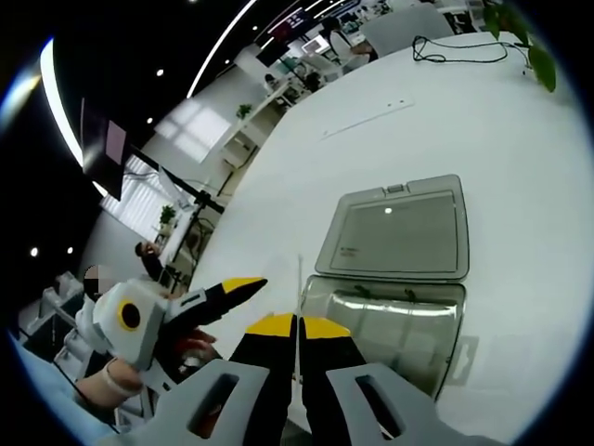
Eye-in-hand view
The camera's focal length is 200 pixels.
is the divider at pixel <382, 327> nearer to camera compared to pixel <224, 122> yes
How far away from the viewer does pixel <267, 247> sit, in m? I'd estimate 0.40 m.
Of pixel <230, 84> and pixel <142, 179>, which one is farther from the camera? Pixel <230, 84> is the more distant one.
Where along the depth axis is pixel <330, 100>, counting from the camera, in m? That's 0.64 m.
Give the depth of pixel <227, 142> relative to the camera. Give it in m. Approximately 4.06 m.
